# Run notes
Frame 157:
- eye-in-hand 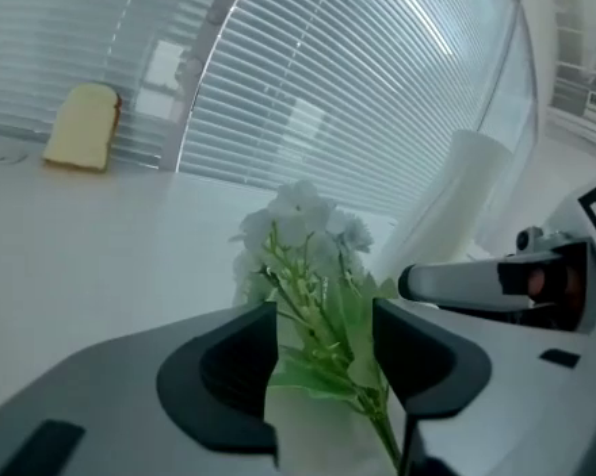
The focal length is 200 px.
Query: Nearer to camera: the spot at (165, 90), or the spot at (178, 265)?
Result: From the camera's viewpoint, the closer of the spot at (165, 90) and the spot at (178, 265) is the spot at (178, 265).
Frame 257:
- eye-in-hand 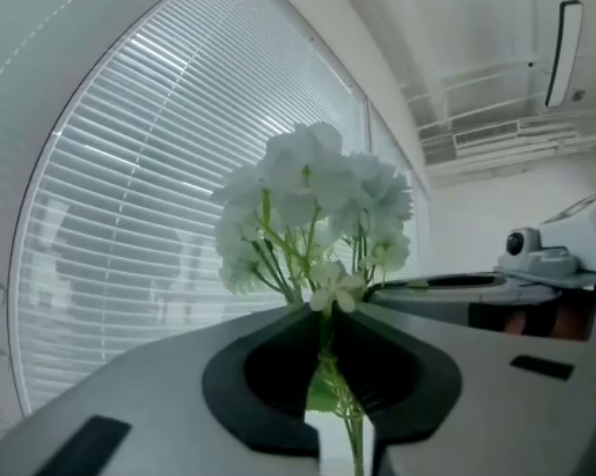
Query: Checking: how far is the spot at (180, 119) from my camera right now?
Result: The spot at (180, 119) appears at a camera distance of 14.2 inches.
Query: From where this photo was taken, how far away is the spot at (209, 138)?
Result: The camera sees the spot at (209, 138) at a depth of 16.2 inches.
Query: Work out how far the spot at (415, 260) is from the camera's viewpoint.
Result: The distance between the lens and the spot at (415, 260) is 62.0 inches.
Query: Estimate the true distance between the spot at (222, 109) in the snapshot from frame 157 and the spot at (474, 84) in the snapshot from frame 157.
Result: The spot at (222, 109) in the snapshot from frame 157 and the spot at (474, 84) in the snapshot from frame 157 are 38.1 inches apart.
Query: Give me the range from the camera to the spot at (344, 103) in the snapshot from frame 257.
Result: The camera depth at the spot at (344, 103) in the snapshot from frame 257 is 34.3 inches.
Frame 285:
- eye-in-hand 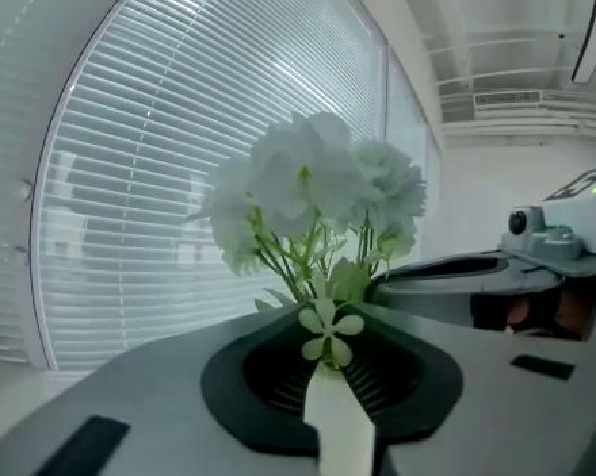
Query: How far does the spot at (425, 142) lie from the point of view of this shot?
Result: The camera sees the spot at (425, 142) at a depth of 63.0 inches.
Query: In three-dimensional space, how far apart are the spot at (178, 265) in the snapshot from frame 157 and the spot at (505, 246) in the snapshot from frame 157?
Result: Taking depth into account, the spot at (178, 265) in the snapshot from frame 157 and the spot at (505, 246) in the snapshot from frame 157 are 121.8 inches apart.
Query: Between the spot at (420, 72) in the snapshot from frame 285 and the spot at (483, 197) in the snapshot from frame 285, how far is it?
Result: The vector from the spot at (483, 197) in the snapshot from frame 285 to the spot at (420, 72) in the snapshot from frame 285 has a length of 79.3 inches.
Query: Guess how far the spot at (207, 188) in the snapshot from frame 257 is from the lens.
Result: The camera sees the spot at (207, 188) in the snapshot from frame 257 at a depth of 16.2 inches.
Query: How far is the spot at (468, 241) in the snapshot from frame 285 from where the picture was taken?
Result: Measured from the camera, the spot at (468, 241) in the snapshot from frame 285 is 91.4 inches away.
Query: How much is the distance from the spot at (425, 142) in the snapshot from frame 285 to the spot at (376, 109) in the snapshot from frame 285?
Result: The real-world distance between the spot at (425, 142) in the snapshot from frame 285 and the spot at (376, 109) in the snapshot from frame 285 is approximately 47.0 inches.
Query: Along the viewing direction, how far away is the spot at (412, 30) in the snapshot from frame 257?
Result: The estimated depth of the spot at (412, 30) in the snapshot from frame 257 from the camera is 46.4 inches.
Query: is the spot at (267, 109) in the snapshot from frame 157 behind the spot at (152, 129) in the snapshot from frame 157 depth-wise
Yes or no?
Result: yes
